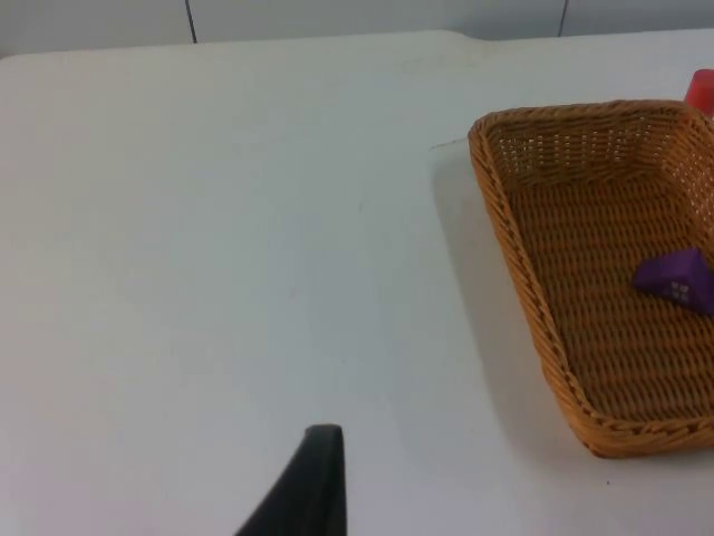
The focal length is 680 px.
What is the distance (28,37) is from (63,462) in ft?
1.759

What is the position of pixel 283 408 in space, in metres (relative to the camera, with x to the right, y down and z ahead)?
(-0.052, 0.086, 0.461)

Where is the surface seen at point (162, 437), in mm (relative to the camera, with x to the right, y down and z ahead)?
(-130, 102, 449)

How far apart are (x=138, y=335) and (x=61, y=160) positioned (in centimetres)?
23.3

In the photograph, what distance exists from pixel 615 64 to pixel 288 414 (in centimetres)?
52.7

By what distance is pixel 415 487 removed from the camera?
42.4cm

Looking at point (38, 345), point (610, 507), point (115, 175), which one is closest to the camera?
point (610, 507)

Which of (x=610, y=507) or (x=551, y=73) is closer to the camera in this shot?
(x=610, y=507)

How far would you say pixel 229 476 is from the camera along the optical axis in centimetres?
43.1

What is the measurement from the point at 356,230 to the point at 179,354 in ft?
0.582

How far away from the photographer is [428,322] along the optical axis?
507mm

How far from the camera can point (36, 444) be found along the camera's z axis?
44.6cm

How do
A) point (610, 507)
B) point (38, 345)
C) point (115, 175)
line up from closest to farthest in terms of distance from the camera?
point (610, 507) → point (38, 345) → point (115, 175)

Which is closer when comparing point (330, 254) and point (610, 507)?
point (610, 507)

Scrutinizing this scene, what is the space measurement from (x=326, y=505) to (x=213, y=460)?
1.084 feet

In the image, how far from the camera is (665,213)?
572mm

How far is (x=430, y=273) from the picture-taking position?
0.538 metres

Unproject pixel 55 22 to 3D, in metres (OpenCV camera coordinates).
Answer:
(-0.334, -0.281, 0.754)

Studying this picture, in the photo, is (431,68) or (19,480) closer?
(19,480)

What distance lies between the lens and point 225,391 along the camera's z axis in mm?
471

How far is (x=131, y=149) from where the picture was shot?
2.127 feet

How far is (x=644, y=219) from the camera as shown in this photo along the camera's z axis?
0.569 metres

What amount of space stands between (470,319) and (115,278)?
0.910 feet
